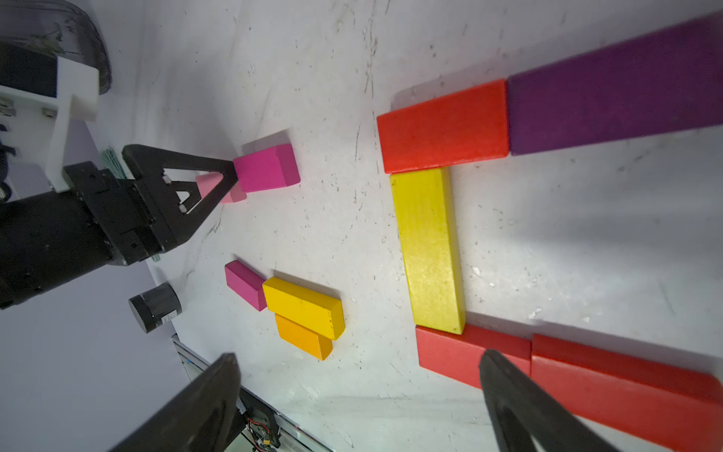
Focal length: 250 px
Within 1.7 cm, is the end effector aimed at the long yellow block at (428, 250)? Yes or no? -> no
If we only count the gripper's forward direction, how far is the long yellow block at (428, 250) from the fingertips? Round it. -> Estimated 6 cm.
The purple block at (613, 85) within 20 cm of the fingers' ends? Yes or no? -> yes
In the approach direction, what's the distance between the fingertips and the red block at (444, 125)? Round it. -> 6 cm more.
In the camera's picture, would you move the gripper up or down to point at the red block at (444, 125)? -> Looks like up.
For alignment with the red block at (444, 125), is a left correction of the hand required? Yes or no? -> no
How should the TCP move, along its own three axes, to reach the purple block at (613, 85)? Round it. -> Move the gripper 8 cm to the right, 9 cm up and 3 cm forward.
